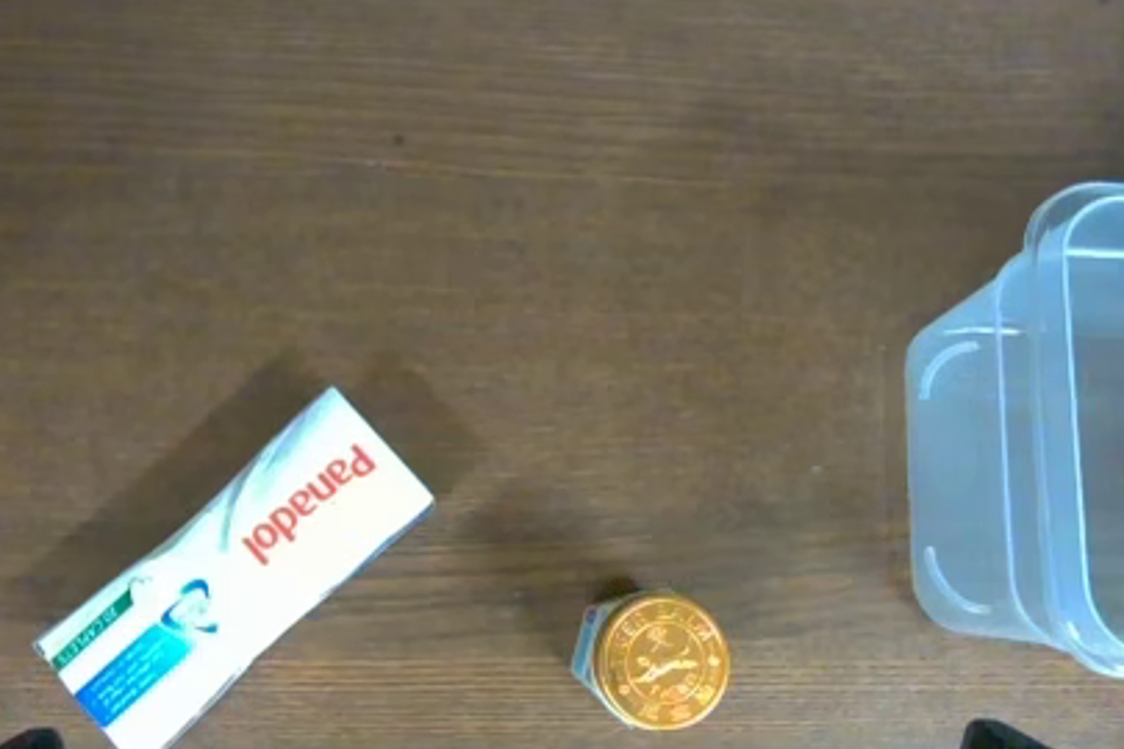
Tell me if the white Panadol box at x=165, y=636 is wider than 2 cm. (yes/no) Yes
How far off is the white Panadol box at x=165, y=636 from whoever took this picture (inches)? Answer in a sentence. The white Panadol box at x=165, y=636 has a depth from the camera of 10.7 in.
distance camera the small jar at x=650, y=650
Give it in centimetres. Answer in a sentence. The small jar at x=650, y=650 sits 26.2 cm from the camera.
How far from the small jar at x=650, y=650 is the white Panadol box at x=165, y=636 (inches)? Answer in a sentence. The distance of the white Panadol box at x=165, y=636 from the small jar at x=650, y=650 is about 5.7 in.
